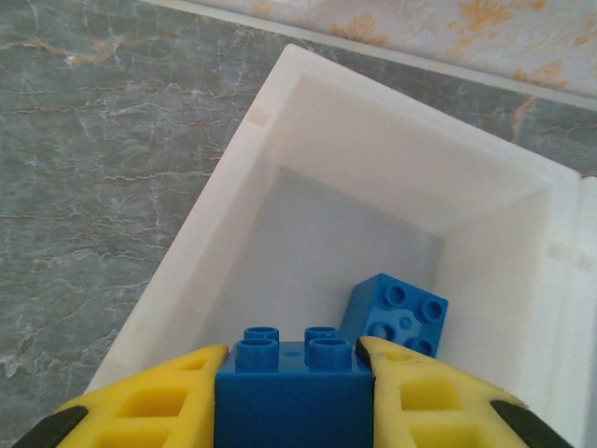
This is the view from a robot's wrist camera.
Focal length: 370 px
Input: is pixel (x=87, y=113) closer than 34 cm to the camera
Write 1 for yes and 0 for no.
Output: 1
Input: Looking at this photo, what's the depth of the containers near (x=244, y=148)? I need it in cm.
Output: 12.0 cm.
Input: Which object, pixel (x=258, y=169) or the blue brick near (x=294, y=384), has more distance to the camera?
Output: Pixel (x=258, y=169).
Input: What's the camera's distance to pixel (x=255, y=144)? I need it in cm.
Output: 12.1 cm.
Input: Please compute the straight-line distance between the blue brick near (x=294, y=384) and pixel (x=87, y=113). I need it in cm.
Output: 19.9 cm.
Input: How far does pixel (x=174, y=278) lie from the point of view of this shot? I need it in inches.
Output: 4.1 in.
